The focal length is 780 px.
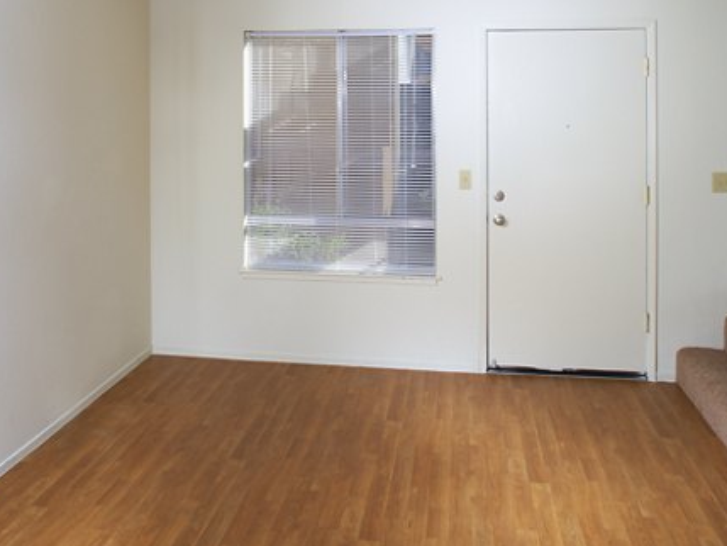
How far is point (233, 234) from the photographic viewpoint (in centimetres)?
488

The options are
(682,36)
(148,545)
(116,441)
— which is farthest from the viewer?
(682,36)

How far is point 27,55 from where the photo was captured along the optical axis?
11.2 ft

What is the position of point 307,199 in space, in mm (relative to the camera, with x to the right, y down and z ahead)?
(-345, -454, 4780)

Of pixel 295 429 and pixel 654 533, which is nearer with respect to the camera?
pixel 654 533

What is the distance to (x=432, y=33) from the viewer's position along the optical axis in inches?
179

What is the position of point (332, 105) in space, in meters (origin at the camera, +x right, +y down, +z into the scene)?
(-0.18, -1.01, 4.68)

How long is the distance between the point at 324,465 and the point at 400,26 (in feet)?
8.56

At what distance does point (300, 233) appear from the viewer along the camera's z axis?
15.8 ft

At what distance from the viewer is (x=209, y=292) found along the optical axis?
494 cm

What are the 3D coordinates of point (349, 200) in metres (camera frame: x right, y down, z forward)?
(-0.08, -0.44, 4.73)

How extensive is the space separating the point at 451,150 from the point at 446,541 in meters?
2.53

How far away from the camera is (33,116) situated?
3469 mm

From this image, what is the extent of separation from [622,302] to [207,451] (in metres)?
2.51

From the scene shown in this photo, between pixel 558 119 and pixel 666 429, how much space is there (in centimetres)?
181

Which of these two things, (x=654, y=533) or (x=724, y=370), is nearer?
(x=654, y=533)

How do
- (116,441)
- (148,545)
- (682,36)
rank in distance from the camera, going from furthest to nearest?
(682,36) > (116,441) > (148,545)

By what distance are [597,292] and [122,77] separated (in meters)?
3.01

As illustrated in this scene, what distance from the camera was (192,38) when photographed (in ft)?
15.7

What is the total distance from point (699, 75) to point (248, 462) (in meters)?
3.19

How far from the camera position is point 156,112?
4844mm

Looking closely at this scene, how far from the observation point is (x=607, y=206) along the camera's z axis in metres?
4.48

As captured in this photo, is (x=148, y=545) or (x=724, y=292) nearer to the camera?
(x=148, y=545)
